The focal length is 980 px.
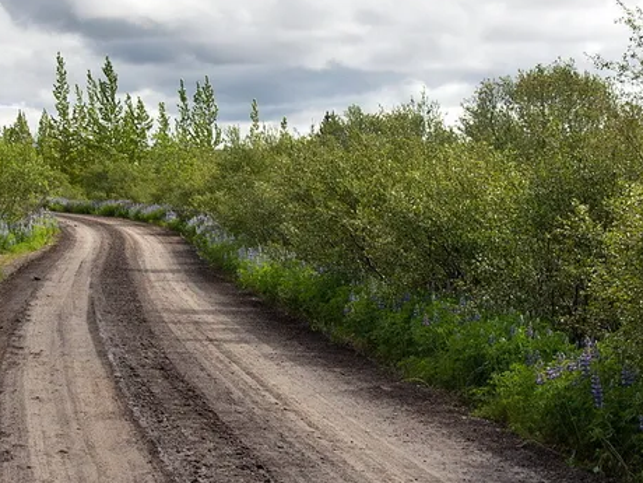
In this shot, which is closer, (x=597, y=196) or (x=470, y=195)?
(x=597, y=196)

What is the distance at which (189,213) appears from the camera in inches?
2173

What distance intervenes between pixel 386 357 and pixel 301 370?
1.76 metres

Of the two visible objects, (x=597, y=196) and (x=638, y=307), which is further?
(x=597, y=196)

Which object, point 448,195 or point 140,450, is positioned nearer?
point 140,450

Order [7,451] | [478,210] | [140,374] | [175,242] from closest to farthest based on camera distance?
[7,451], [140,374], [478,210], [175,242]

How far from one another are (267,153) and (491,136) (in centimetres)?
858

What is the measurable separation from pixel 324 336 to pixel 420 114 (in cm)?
2601

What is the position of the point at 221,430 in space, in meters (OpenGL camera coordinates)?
(-1.08, -2.03, -10.55)

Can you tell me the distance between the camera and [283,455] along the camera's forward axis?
955 centimetres

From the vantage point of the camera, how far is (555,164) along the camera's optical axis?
593 inches

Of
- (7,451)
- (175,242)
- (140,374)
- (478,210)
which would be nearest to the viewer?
(7,451)

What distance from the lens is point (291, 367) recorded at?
48.7 feet

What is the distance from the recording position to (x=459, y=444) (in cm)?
1027

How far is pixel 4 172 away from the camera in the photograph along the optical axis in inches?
1518

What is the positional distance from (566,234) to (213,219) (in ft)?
101

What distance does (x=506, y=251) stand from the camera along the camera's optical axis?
15.5 meters

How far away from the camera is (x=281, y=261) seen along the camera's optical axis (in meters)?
26.6

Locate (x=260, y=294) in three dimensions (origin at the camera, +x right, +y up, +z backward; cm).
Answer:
(-159, -138, -2551)

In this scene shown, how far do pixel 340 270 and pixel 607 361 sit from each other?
1203cm

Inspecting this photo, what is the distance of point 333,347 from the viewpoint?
1722 centimetres

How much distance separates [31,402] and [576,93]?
1231 inches

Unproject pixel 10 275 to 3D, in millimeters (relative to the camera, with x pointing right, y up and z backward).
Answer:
(-8743, -945, -27528)
